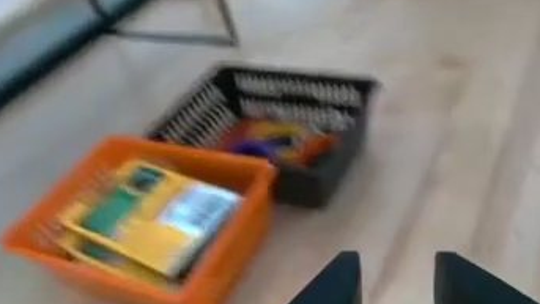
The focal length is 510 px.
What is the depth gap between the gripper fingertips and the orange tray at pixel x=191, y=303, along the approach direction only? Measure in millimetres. In the gripper's forward direction, the gap from the tips to the orange tray at pixel x=191, y=303 measures 152 mm.
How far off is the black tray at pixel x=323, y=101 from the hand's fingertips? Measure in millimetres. The gap between the jaw tips and the black tray at pixel x=323, y=101 is about 324 mm.
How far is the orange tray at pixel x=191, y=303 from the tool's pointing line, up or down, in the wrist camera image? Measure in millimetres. In the wrist camera image, the vertical offset of the orange tray at pixel x=191, y=303 from the gripper's pointing line is 110 mm down.
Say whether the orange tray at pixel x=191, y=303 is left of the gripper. Yes.
